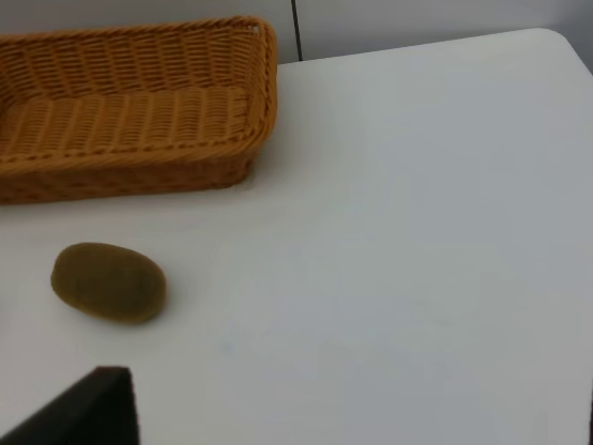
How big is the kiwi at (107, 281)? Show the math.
Real size ≈ 7.4 cm
Edge pixels: (54, 267), (164, 297)
Size in the image = √((164 − 54)² + (297 − 267)²) = 114 px
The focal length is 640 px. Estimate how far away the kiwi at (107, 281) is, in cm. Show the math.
Depth = focal length × real size / size in the image = 640 × 7.4 / 114 = 41.5 cm
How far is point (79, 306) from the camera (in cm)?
43.6
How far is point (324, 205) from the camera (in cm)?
52.8
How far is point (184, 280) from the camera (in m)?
0.48
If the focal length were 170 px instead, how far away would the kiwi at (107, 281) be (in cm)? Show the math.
Depth = focal length × real size / size in the image = 170 × 7.4 / 114 = 11.0 cm
